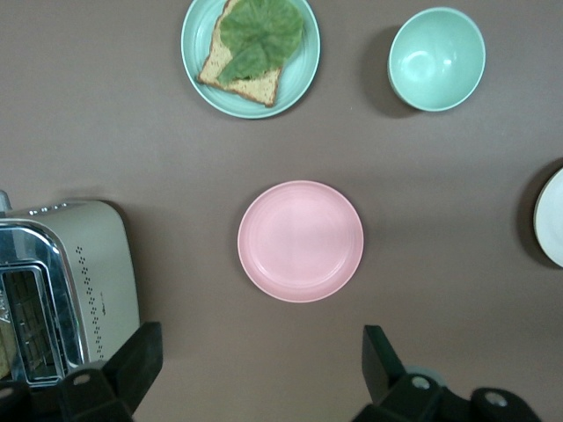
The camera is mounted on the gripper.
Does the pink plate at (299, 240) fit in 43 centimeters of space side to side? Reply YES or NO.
YES
